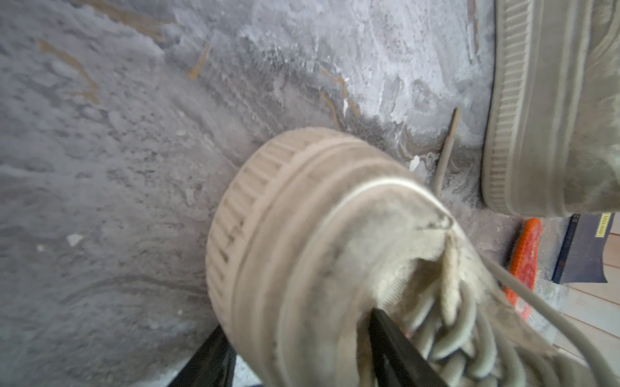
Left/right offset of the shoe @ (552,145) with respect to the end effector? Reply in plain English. 160 mm right, more or less.
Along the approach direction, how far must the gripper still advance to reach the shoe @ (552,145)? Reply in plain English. Around 76 mm forward.
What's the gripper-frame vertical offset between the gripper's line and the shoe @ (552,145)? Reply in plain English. Nudge it 53 mm up.
